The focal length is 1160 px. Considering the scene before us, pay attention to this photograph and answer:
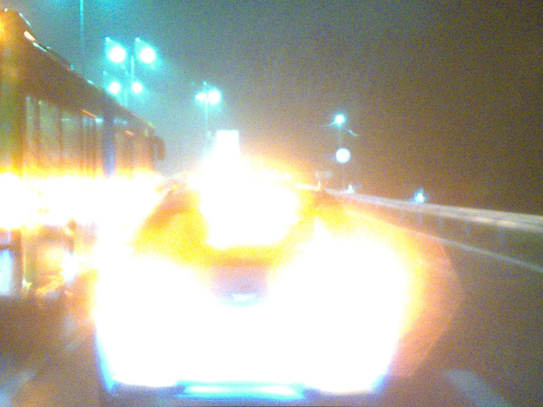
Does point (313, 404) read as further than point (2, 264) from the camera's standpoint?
No

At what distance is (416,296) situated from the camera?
1535 cm

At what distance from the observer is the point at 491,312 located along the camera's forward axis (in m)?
13.6

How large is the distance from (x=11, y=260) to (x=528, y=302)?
710 centimetres

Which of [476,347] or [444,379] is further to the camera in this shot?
[476,347]

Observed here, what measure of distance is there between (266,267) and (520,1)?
26.7m

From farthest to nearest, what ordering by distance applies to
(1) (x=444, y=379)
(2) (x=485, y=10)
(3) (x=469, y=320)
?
(2) (x=485, y=10) → (3) (x=469, y=320) → (1) (x=444, y=379)

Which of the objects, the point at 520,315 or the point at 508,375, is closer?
the point at 508,375

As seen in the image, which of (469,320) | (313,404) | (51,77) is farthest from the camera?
(469,320)

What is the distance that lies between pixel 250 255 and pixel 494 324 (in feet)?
22.0

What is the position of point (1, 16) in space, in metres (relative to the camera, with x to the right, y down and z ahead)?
(-2.45, -1.69, 10.54)

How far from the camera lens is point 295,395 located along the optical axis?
6172 mm

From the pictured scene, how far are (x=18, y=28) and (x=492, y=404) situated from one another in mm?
5415

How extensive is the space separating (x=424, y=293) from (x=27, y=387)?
8.00 meters

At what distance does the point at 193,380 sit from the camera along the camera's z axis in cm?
617

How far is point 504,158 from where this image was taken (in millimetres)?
43829

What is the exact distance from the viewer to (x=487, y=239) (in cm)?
3023

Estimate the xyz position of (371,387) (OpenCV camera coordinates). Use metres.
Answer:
(0.54, 0.99, 6.33)

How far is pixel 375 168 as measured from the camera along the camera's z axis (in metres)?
67.2

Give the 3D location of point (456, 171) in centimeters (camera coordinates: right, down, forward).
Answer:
(870, -150, 5478)

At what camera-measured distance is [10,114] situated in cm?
1048

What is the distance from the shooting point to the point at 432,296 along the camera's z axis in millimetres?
15253

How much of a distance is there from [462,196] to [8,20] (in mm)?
43154
